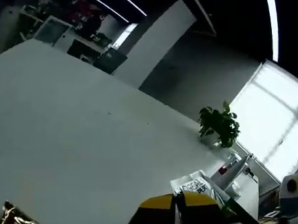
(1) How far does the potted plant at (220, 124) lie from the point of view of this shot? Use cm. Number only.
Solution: 92.8
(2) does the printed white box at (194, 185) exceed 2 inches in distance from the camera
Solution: Yep
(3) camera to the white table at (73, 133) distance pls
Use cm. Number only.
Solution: 27.0
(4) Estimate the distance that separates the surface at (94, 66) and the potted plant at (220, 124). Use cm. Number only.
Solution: 189.7
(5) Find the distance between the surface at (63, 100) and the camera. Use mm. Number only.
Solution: 339
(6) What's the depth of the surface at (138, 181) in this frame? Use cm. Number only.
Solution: 26.5
